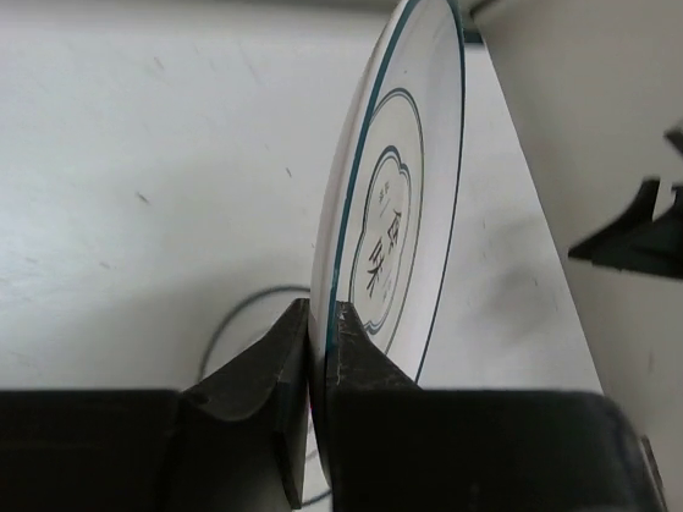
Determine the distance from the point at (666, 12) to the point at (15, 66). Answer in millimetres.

The distance is about 740mm.

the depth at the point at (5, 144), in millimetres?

Roughly 316mm from the viewpoint.

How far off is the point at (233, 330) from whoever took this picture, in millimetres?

About 391mm.

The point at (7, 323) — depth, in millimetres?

Looks like 299mm.

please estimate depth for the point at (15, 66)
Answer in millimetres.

Approximately 328mm.

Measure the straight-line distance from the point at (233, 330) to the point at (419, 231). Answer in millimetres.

Close to 225mm.

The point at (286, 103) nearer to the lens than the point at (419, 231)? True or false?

false

